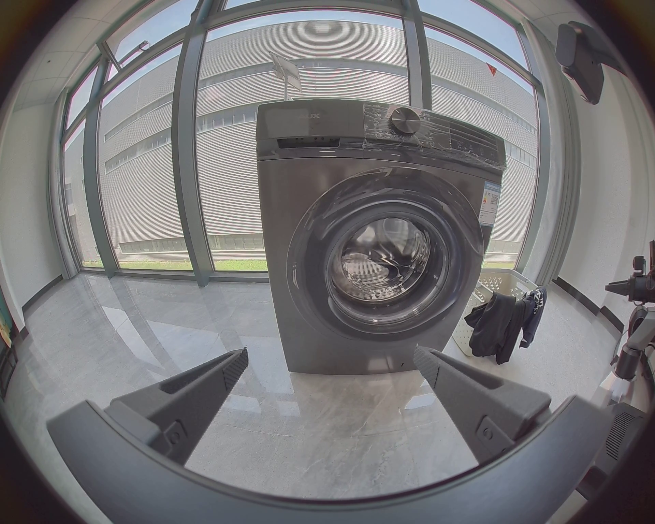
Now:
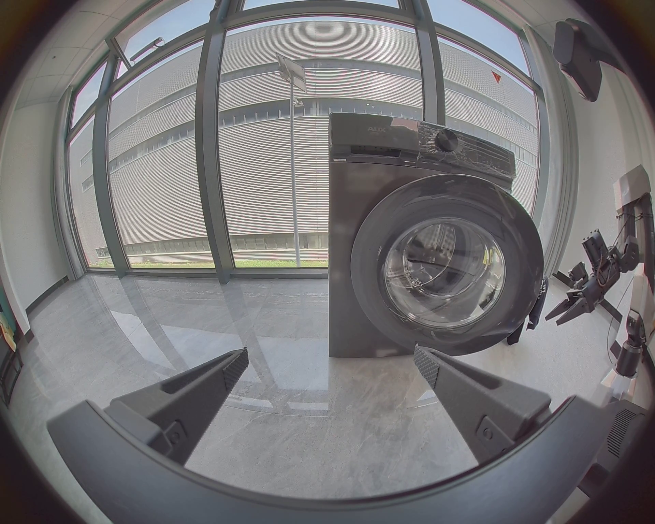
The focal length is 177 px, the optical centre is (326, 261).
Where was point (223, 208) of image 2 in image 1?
[201, 209]
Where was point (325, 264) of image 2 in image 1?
hidden
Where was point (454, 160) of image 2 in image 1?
[416, 147]
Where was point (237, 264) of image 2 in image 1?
[219, 265]
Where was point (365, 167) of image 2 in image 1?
[298, 162]
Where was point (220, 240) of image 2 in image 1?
[197, 241]
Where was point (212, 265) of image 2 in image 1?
[191, 267]
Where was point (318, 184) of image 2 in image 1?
hidden
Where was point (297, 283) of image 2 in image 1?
hidden
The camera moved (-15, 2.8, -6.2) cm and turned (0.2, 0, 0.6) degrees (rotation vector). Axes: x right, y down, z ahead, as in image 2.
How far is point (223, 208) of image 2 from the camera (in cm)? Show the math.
In image 1: (201, 209)
Lens distortion: too large to triangulate
Estimated depth ≈ 115.2 cm
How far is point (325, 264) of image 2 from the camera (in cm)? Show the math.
In image 1: hidden, so can't triangulate
Estimated depth ≈ 134.8 cm
